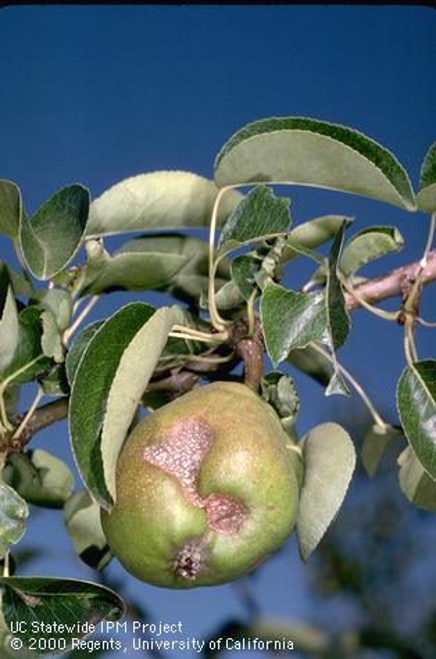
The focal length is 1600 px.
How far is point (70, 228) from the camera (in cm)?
55.2
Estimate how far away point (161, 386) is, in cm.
56.3
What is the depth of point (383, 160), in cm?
50.8
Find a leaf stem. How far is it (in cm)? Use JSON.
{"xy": [213, 264], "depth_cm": 55.6}
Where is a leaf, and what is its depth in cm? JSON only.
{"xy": [113, 390], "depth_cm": 48.1}
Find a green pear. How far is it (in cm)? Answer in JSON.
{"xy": [203, 490], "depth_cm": 49.2}
